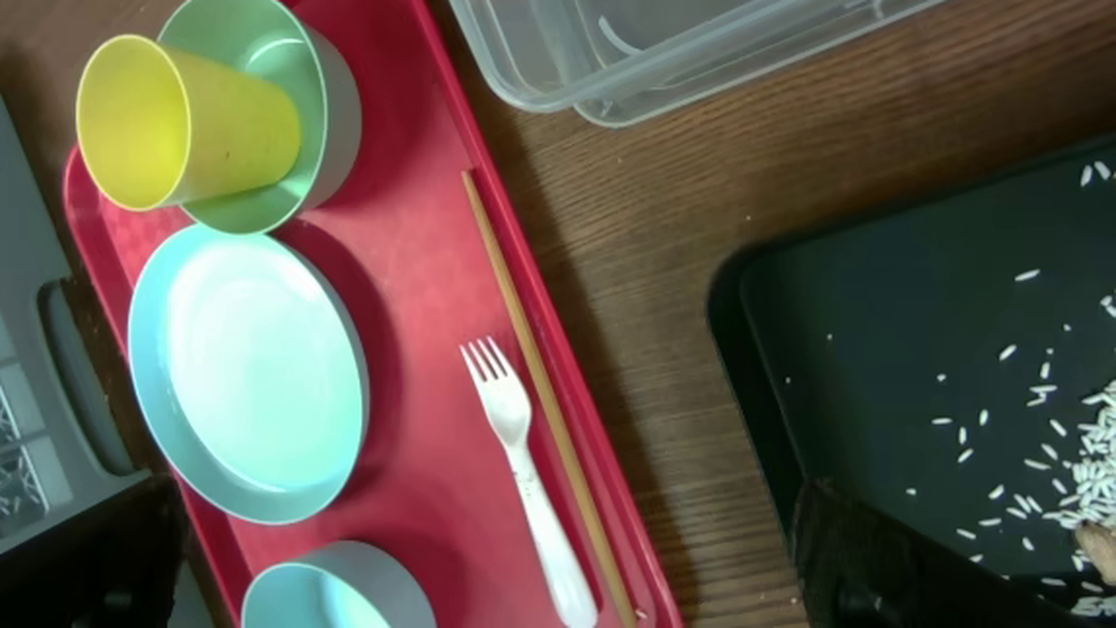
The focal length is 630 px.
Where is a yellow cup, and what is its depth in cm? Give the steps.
Location: (189, 125)
Endpoints: (159, 206), (209, 61)
Size in pixels = sqrt((209 - 159)^2 + (206 - 61)^2) = 153 px
True size: about 7.0 cm
Distance from the camera = focal length * true size / size in pixels = 630 * 7.0 / 153 = 28.8 cm
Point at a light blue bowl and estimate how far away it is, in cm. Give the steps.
Location: (362, 595)
Endpoints: (251, 584), (417, 584)
Size in pixels = 417 - 251 = 166 px
True size: about 9.5 cm
Distance from the camera = focal length * true size / size in pixels = 630 * 9.5 / 166 = 36.1 cm
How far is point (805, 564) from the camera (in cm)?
9.0
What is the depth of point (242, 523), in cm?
41.9
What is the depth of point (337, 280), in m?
0.351
